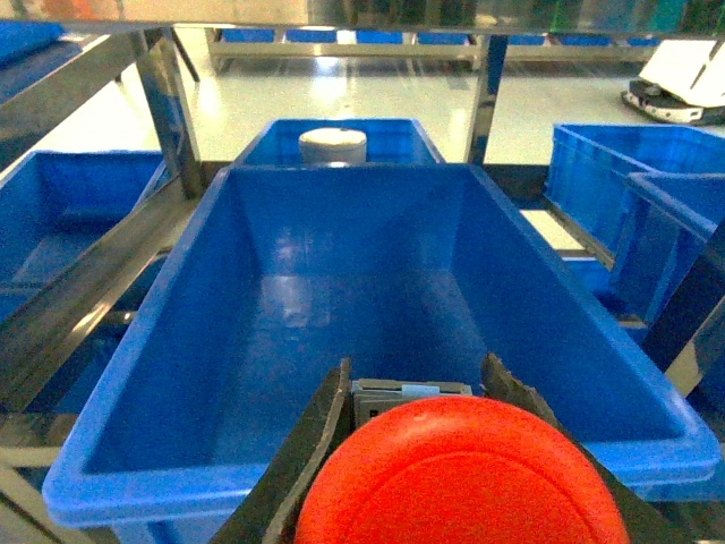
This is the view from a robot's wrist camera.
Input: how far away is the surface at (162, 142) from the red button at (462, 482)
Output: 89.5 centimeters.
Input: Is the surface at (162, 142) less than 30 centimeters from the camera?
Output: No.
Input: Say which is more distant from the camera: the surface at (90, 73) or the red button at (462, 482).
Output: The surface at (90, 73).
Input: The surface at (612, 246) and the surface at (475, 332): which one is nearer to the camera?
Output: The surface at (475, 332).
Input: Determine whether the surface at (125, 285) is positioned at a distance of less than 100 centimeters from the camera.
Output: Yes.
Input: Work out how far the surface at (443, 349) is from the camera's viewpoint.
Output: 57.2 centimeters.
